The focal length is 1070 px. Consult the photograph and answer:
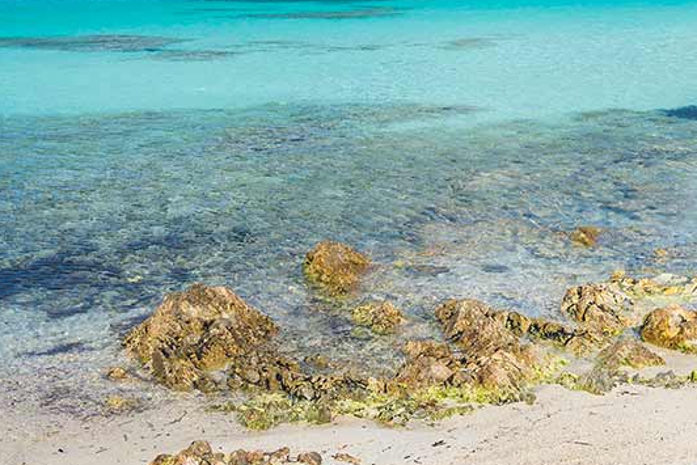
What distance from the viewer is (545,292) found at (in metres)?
11.0

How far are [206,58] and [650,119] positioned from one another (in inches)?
747

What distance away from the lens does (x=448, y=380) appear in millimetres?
8571

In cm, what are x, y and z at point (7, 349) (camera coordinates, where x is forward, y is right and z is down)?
(1023, -306, 105)

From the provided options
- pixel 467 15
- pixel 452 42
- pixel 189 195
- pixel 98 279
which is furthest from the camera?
pixel 467 15

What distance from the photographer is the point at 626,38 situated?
41696 millimetres

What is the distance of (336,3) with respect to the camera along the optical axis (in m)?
74.2

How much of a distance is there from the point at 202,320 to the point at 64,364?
47.9 inches

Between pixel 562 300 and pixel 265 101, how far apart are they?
16.5m

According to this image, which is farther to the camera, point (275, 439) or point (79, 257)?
point (79, 257)

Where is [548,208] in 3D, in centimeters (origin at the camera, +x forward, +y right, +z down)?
(1442, 273, -32)

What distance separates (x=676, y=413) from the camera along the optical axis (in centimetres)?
771

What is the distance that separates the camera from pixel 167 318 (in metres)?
9.94

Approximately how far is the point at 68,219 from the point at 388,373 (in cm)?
721

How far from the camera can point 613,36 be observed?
4316cm

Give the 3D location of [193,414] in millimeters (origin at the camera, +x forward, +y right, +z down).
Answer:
(8602, -1188, 1417)

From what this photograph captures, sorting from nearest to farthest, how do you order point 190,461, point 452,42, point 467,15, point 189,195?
point 190,461
point 189,195
point 452,42
point 467,15

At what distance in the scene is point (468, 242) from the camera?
509 inches

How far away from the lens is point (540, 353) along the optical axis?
9.10 metres

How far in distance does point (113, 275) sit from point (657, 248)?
245 inches

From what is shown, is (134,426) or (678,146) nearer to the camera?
(134,426)

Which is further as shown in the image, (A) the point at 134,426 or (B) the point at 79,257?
(B) the point at 79,257

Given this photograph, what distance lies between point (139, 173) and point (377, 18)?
39602mm
